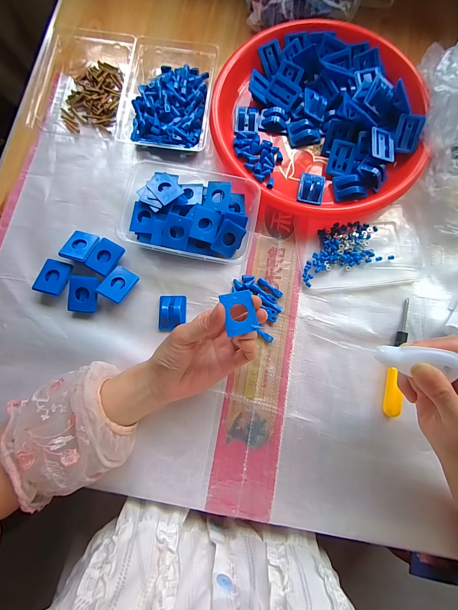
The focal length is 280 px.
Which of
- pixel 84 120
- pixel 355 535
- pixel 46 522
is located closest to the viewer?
pixel 355 535

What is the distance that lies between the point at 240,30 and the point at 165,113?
0.679 feet

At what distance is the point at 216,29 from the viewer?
42.7 cm

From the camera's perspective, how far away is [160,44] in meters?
0.422

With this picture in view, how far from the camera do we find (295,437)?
1.110ft

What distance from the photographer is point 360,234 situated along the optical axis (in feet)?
1.209

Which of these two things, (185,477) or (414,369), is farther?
(185,477)

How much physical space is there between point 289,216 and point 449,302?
24.0 cm

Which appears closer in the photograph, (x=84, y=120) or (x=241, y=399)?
(x=241, y=399)

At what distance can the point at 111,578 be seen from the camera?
245 millimetres

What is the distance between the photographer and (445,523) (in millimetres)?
330

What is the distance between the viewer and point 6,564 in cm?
72.3

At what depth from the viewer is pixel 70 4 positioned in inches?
16.96

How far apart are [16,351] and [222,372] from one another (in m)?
0.257

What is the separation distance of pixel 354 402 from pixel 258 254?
223 millimetres

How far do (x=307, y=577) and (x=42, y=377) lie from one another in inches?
14.26

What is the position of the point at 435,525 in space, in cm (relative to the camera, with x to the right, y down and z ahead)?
(24.0, 25.6, 33.2)

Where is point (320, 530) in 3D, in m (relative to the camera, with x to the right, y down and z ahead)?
(0.104, 0.256, 0.326)

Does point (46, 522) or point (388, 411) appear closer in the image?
point (388, 411)

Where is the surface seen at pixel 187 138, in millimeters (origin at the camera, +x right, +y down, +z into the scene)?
(-57, -232, 377)

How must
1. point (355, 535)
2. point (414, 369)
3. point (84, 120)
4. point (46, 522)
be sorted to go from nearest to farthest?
point (414, 369) < point (355, 535) < point (84, 120) < point (46, 522)

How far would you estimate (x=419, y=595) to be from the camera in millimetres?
1149

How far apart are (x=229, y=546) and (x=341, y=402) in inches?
8.27
